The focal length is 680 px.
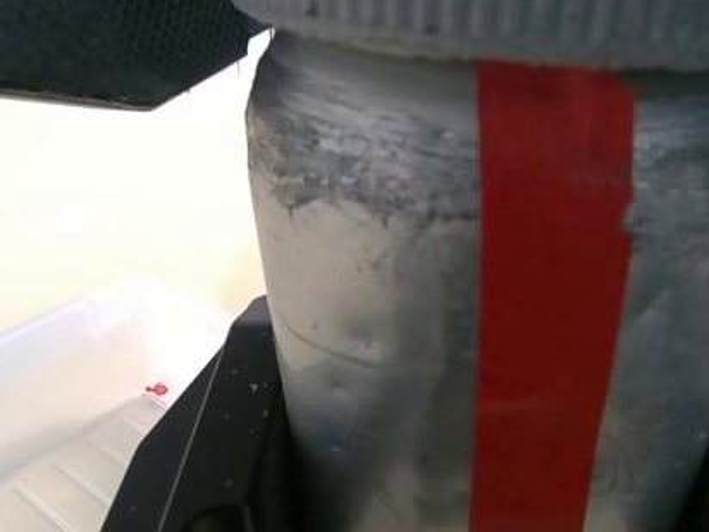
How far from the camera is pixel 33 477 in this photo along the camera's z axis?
0.23 meters

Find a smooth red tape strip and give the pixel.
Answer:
(542, 364)

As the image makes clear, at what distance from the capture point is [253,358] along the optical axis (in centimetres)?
7.2

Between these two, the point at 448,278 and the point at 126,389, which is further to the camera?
the point at 126,389

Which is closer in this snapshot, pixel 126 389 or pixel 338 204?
pixel 338 204

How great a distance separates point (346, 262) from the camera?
5.5 centimetres

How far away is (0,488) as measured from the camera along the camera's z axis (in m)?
0.22

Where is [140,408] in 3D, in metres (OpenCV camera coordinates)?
(-0.078, 0.053, 0.257)

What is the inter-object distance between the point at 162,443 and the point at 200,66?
4.4 centimetres

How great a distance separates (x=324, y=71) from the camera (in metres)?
0.06

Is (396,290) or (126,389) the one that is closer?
(396,290)

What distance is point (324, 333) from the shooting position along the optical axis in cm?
5.8

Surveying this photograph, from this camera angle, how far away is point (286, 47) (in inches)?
2.30

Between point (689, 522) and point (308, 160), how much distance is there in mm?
50

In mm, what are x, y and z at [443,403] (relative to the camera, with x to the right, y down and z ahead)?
(7, 11, 55)

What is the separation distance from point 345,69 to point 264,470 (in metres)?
0.04

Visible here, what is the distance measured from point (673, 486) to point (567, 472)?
0.01m

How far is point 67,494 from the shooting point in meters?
0.22
